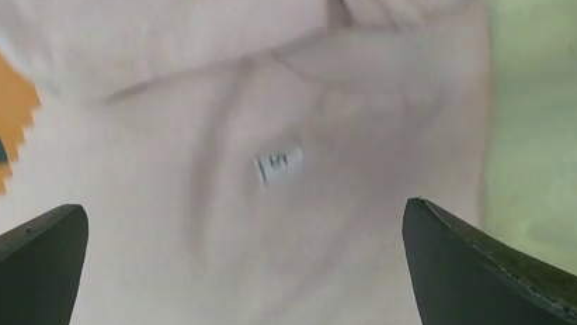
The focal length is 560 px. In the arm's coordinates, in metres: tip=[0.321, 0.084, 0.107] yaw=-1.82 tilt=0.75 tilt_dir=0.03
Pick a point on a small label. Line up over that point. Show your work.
Small label: at (280, 165)
Going straight down, the gripper lands at: (301, 158)
Error right in the picture ~ -0.009 m
Error up in the picture ~ -0.003 m
Picture right, in the arm's axes = (cos(yaw), sin(yaw)) = (cos(-1.82), sin(-1.82)) = (-0.247, -0.969)
Picture up, in the arm's axes = (-sin(yaw), cos(yaw)) = (0.969, -0.247)
Move = error right * picture right + error up * picture up = -0.009 * (-0.247, -0.969) + (-0.003) * (0.969, -0.247) = (-0.001, 0.009) m
Target = tip + move = (0.321, 0.084) + (-0.001, 0.009) = (0.320, 0.093) m
Distance to move = sqrt((-0.001)**2 + 0.009**2) = 0.009 m
Lined up before moving (within 0.02 m)? 0.009 < 0.02, so yes
